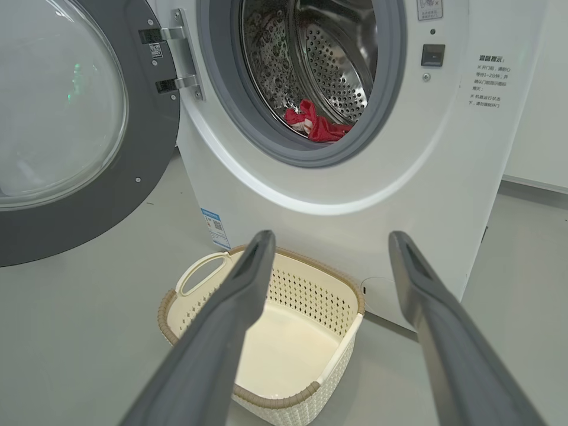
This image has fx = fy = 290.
Distance of the spot at (441, 67) relative to the spot at (120, 270), in m? Use a full sentence. The real-world distance between the spot at (120, 270) and the spot at (441, 67) is approximately 0.823 meters.
What depth does the camera see the spot at (427, 123) at, in m? Use a full sentence. The z-distance from the camera to the spot at (427, 123) is 0.333 meters.
distance camera the spot at (467, 31)
Give it in m. Use a full sentence. The distance from the camera to the spot at (467, 31) is 0.262 meters.
Let me know the depth of the spot at (120, 270). Give it in m. Use a full sentence. The image puts the spot at (120, 270) at a depth of 0.796 meters.
